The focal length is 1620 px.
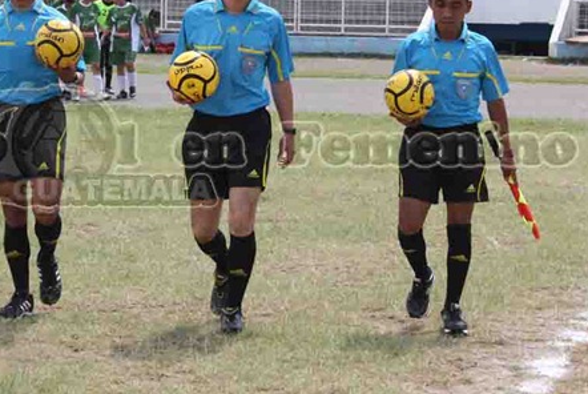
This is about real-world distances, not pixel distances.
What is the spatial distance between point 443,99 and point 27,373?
106 inches

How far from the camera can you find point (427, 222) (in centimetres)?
1260

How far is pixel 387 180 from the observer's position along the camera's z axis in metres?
15.1

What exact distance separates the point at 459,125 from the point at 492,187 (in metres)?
6.18

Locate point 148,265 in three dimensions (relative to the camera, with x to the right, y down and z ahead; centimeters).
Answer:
(-94, 44, 1048)

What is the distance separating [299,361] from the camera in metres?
7.80

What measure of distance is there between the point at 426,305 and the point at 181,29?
2.03 meters

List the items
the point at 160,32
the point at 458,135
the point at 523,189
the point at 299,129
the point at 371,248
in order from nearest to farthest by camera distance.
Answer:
1. the point at 458,135
2. the point at 371,248
3. the point at 523,189
4. the point at 299,129
5. the point at 160,32

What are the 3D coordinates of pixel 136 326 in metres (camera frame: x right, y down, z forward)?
(-0.84, 0.69, 8.59)

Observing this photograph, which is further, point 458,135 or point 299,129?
point 299,129

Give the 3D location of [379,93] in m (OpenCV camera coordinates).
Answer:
(1.33, -1.60, 25.14)

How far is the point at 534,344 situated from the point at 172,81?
2.30m

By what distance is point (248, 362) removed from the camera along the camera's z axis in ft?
25.4

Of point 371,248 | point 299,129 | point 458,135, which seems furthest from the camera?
point 299,129

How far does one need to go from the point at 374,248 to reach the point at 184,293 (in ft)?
6.76

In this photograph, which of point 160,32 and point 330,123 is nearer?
point 330,123

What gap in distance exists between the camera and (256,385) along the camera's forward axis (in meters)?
7.31

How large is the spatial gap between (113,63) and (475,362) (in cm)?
1660

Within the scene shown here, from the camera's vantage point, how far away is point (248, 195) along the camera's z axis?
8.63m

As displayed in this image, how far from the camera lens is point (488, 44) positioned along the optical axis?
8.75m

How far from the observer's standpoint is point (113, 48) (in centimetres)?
2401

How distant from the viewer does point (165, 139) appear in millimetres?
18348

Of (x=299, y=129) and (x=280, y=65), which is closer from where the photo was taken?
(x=280, y=65)
